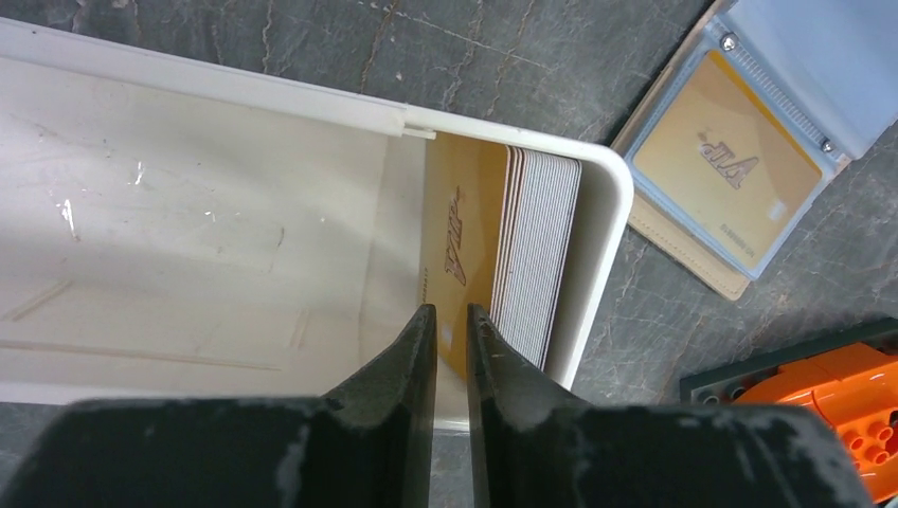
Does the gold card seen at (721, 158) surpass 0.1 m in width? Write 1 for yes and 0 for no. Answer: 0
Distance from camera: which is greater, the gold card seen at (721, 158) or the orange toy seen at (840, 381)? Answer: The orange toy.
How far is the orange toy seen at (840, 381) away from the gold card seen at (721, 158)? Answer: 13.1 cm.
